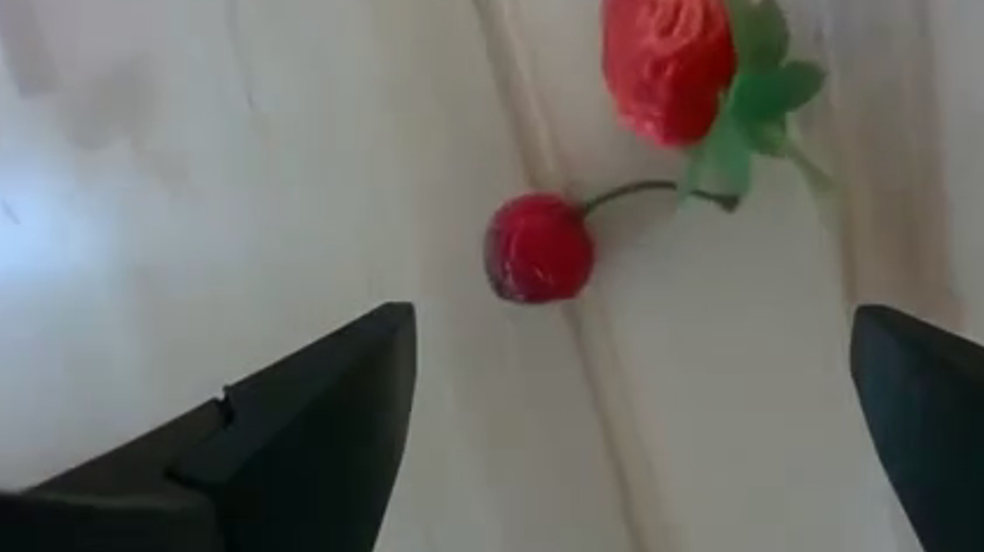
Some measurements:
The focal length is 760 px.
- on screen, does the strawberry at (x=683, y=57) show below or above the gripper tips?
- above
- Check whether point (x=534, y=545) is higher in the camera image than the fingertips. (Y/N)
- N
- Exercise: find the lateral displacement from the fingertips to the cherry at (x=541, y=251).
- left: 1.5 cm
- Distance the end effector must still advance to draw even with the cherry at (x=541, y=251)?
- 3.7 cm
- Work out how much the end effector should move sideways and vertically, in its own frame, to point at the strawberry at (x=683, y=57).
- right: 0.9 cm / up: 3.6 cm
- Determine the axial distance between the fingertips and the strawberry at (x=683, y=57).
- 2.8 cm
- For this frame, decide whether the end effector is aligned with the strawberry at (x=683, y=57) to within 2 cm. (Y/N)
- N
